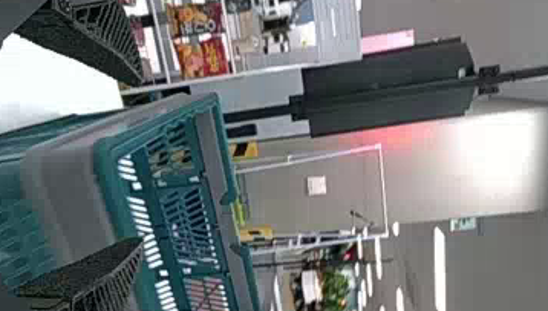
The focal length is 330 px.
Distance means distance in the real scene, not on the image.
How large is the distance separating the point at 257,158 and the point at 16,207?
2058 millimetres

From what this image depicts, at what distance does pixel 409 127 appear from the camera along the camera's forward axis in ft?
6.99

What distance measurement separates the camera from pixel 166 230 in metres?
0.56

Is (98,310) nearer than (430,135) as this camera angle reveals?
Yes

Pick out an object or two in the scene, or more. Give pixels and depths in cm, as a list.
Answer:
- basket [69,170]: 21.4 cm

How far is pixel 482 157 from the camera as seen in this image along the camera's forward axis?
7.002 ft

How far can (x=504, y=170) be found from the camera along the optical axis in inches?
84.33

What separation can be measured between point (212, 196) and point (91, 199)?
32.1 cm

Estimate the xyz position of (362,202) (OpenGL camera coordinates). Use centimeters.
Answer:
(60.8, -33.0, -229.6)

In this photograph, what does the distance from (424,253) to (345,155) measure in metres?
3.22

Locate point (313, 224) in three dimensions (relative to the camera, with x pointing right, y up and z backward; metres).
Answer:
(0.279, -0.496, -2.378)

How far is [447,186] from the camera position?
220.2cm

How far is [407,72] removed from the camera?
4.581 ft

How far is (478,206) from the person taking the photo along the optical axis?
2.22 m

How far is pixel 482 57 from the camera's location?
2.84 m

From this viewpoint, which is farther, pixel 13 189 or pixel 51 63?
pixel 51 63

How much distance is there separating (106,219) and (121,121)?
3.90 inches

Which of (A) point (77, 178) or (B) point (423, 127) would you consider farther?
(B) point (423, 127)
